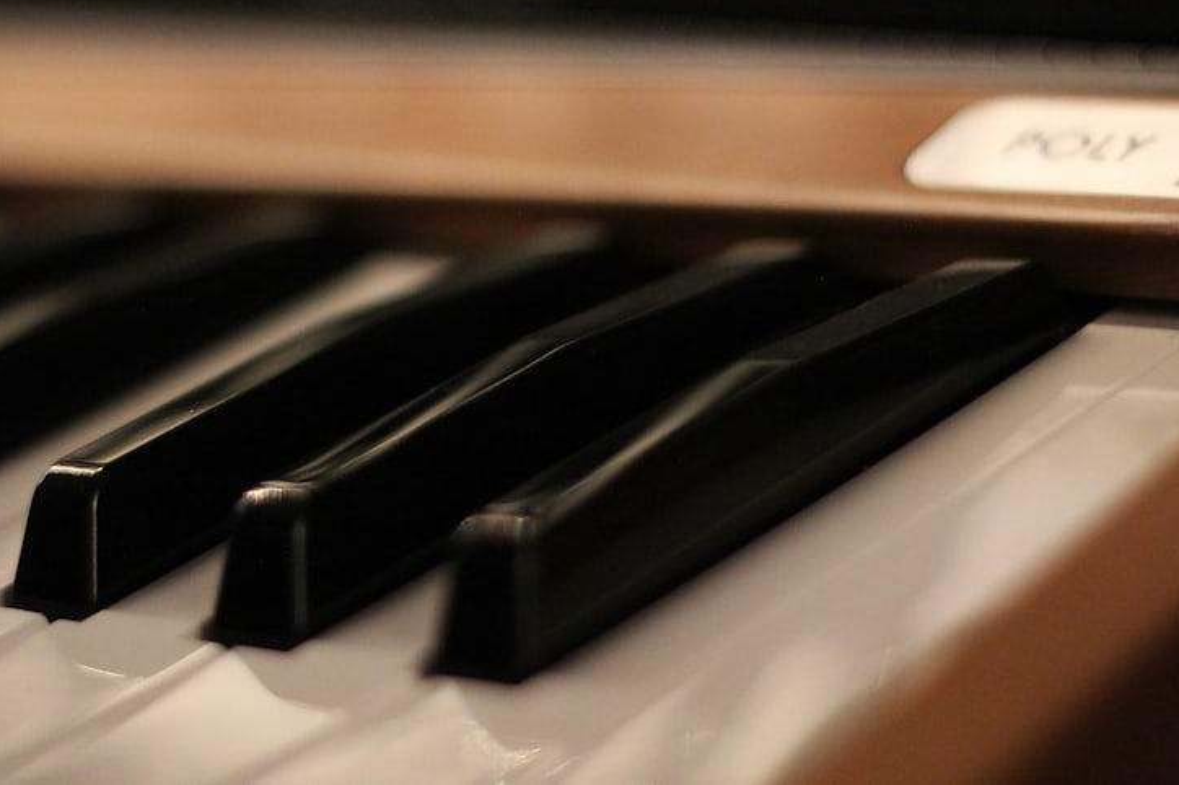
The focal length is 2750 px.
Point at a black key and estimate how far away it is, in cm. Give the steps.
Position in the image: (731, 461)
Endpoints: (433, 662), (1044, 276)
Span in the image = √((1044 − 433)² + (662 − 276)²) = 723 px
True span ≈ 6.6 cm
Distance = focal length × true span / span in the image = 2750 × 6.6 / 723 = 25.1 cm
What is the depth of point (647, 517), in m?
0.244
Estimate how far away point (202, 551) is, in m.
0.277
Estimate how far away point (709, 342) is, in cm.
28.9
